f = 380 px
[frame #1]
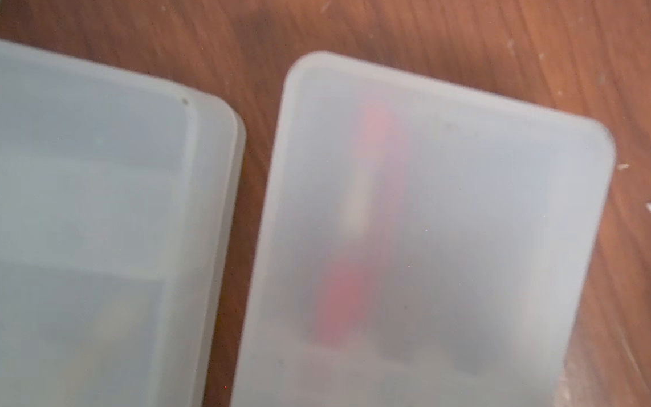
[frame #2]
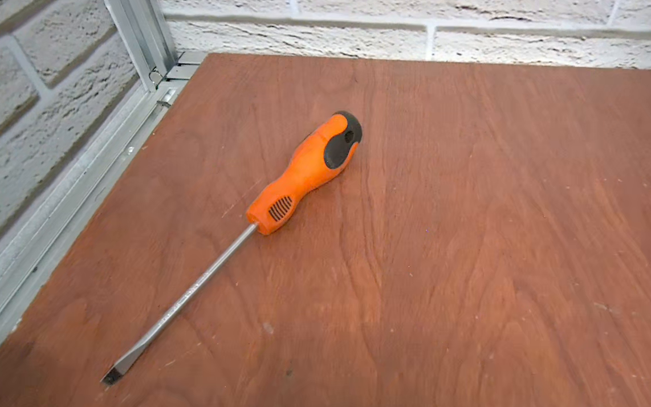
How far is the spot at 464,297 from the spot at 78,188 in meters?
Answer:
Around 0.32 m.
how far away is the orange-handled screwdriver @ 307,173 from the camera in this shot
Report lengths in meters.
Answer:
0.26 m or so.
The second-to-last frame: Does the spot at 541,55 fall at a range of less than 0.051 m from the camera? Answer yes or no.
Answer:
no
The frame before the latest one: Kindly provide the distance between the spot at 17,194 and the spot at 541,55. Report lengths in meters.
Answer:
About 0.13 m apart.
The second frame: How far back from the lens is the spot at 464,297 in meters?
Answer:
It's about 0.20 m away.
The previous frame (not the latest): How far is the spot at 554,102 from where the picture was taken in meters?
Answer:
0.09 m, roughly.
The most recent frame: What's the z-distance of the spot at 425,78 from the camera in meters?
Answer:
It's about 0.36 m away.
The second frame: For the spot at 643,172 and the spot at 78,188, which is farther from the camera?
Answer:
The farther one is the spot at 78,188.
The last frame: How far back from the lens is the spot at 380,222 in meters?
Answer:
Depth: 0.25 m.
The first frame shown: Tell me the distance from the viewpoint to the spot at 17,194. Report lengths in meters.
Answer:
The camera is 0.10 m from the spot at 17,194.
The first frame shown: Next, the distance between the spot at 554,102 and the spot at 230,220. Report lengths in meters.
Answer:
roughly 0.09 m
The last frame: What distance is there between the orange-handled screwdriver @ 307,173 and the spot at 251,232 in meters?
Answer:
Straight line: 0.05 m.
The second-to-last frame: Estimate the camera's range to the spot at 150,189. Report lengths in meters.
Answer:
It's about 0.09 m away.
